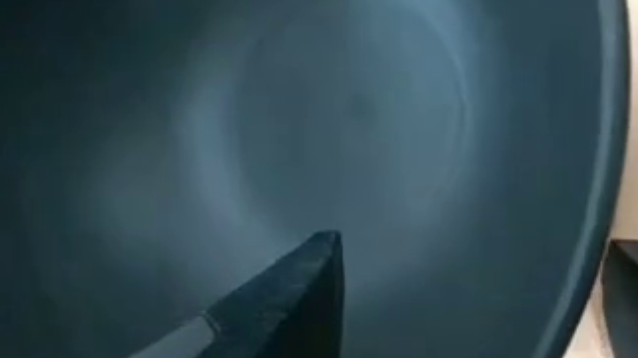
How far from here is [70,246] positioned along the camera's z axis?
17.0 cm

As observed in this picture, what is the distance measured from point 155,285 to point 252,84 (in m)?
0.057

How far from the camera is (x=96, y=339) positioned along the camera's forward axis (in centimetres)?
16.2

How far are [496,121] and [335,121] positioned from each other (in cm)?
4.4

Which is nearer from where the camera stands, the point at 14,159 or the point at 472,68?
the point at 472,68

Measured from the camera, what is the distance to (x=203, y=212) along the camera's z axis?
0.175m

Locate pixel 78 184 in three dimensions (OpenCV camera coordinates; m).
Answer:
(-0.060, 0.001, 0.172)

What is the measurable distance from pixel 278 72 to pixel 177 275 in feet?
0.191

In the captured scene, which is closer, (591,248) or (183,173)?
(591,248)

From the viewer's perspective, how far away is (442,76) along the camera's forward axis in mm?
147

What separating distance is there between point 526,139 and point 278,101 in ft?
0.234

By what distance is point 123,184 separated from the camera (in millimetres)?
175

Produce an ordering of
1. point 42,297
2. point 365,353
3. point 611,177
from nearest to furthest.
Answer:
point 611,177 < point 365,353 < point 42,297

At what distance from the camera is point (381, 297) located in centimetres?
14.8

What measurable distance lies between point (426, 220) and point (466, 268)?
0.062 feet

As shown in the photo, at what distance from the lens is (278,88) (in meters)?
0.170

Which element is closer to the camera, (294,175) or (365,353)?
(365,353)

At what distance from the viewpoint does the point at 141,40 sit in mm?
172

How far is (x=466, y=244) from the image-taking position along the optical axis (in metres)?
0.135

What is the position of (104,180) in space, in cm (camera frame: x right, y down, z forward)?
(-5.4, 0.0, 17.4)

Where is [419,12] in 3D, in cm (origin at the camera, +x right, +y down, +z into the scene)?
(2.4, -3.9, 14.9)

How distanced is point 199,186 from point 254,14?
0.048 metres

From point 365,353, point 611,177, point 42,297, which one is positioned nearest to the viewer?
point 611,177
